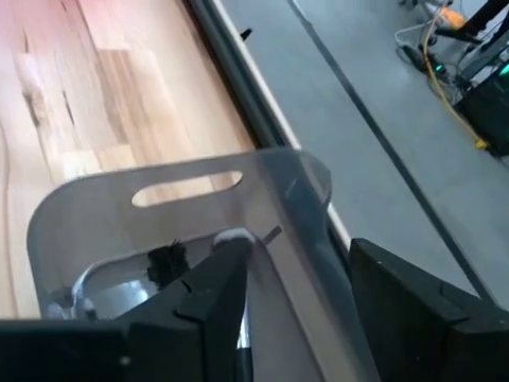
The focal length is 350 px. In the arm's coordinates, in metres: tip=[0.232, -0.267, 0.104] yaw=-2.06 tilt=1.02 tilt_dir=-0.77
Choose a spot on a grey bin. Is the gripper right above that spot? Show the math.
Grey bin: pixel (93, 232)
Going straight down, the gripper lands at: (201, 328)
Error right in the image ~ -0.067 m
Error up in the image ~ 0.031 m
Image right, in the arm's axes = (cos(yaw), sin(yaw)) = (cos(-2.06), sin(-2.06)) = (-0.470, -0.883)
Image up, in the arm's axes = (-sin(yaw), cos(yaw)) = (0.883, -0.470)
Move = error right * image right + error up * image up = -0.067 * (-0.470, -0.883) + 0.031 * (0.883, -0.470) = (0.059, 0.045) m
New position = tip + move = (0.232, -0.267) + (0.059, 0.045) = (0.291, -0.222) m
Length of the move = sqrt(0.059**2 + 0.045**2) = 0.074 m
Lined up (within 0.02 m)? 0.074 >= 0.02, so no
